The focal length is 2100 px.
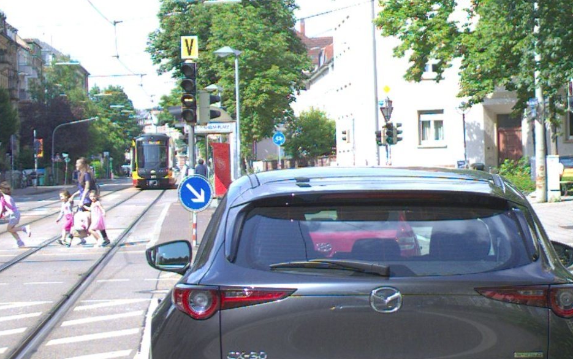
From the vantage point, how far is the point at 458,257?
8141 millimetres

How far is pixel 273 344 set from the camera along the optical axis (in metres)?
7.49

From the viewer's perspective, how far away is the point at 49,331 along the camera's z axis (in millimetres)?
19240

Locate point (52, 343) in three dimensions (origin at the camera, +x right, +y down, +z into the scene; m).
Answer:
(-1.96, 1.37, 17.68)

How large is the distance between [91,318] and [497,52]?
54.3 meters

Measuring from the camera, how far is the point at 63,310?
21.7 m

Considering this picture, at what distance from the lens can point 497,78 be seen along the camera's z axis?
73834mm

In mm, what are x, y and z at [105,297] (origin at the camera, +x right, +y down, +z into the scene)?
(-2027, 1314, 23537)

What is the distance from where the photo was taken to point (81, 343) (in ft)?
58.8

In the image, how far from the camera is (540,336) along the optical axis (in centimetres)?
746

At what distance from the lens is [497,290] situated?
746 centimetres

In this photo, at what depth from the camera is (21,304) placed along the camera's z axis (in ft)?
74.5

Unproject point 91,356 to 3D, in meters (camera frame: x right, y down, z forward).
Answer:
(-1.53, 1.39, 16.59)

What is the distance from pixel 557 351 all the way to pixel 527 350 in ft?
0.35
